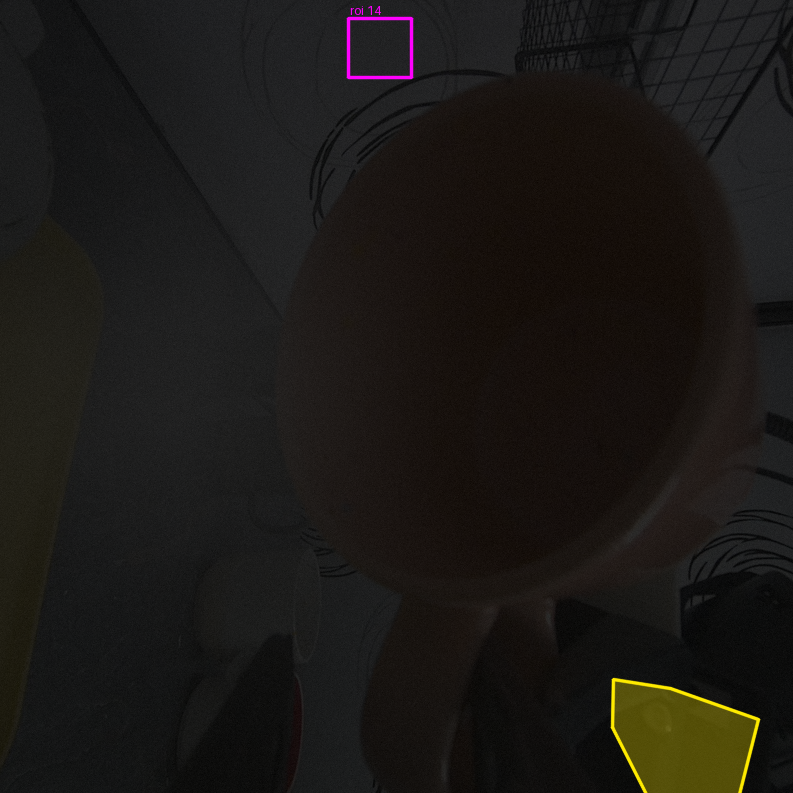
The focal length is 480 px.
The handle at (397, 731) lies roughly 13mm from the fingertips.
